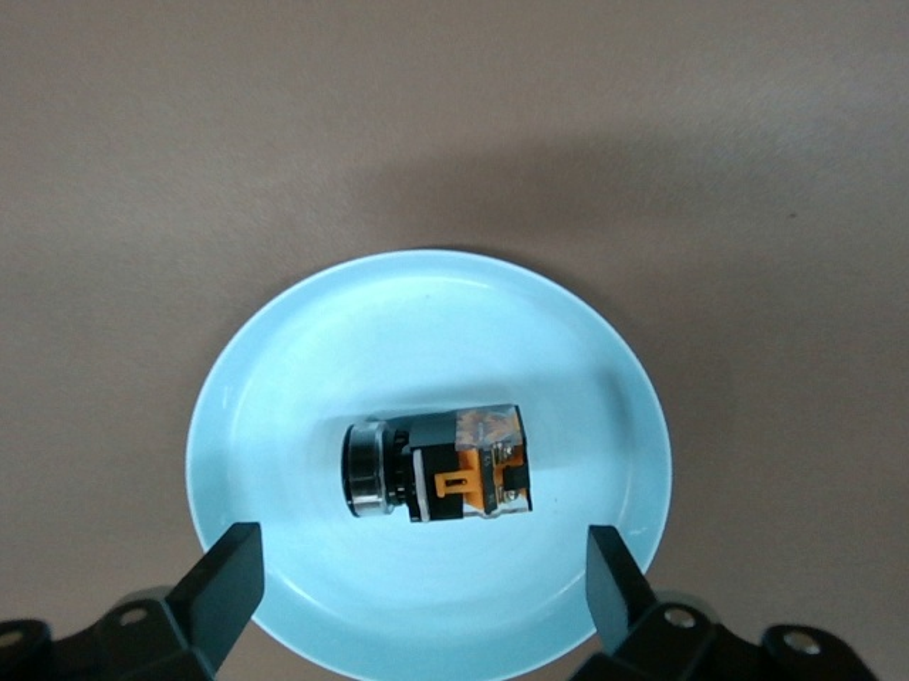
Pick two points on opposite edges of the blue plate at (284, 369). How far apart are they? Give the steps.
Actual size ~ 18.3 cm
Edge pixels: (186, 465), (671, 465)
Size in the image = 671 - 186 = 485 px
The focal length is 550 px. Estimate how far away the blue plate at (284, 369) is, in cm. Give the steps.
Depth = focal length * actual size / size in the image = 550 * 18.3 / 485 = 20.8 cm
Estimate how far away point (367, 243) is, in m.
0.206
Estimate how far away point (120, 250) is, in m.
0.206
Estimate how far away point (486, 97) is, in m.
0.194
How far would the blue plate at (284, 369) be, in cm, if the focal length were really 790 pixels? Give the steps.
Depth = focal length * actual size / size in the image = 790 * 18.3 / 485 = 29.8 cm
